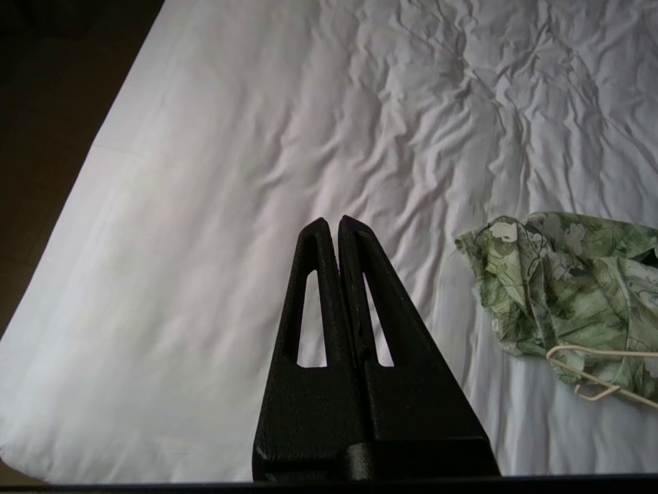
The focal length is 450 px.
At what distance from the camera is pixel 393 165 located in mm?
645

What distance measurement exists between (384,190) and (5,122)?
1.10 m

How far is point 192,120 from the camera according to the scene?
0.58 m

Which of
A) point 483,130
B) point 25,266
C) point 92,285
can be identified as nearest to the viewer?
point 92,285

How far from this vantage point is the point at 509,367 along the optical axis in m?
0.59

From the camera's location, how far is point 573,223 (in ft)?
2.19

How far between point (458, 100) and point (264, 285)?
0.43 m

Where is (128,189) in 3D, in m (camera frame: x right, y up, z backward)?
(-0.253, 0.072, -0.533)

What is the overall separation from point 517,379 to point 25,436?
590mm

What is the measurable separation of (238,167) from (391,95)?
0.885 feet

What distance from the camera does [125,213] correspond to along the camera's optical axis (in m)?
0.52

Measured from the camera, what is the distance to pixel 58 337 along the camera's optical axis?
0.46 m

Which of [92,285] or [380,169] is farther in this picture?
[380,169]

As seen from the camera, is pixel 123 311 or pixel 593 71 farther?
pixel 593 71

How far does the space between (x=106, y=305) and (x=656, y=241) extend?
2.490 feet

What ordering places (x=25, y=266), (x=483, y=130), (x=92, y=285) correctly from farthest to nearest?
(x=25, y=266) > (x=483, y=130) > (x=92, y=285)

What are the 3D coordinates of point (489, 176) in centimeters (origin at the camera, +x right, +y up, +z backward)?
(23.9, 10.6, -68.1)

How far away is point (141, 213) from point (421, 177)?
0.39 meters

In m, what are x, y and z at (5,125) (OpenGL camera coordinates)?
(-0.875, 0.328, -1.111)

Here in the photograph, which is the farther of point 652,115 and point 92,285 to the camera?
point 652,115

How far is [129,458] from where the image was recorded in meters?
0.45

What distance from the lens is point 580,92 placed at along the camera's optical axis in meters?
0.78

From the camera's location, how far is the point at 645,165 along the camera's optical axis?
2.473ft
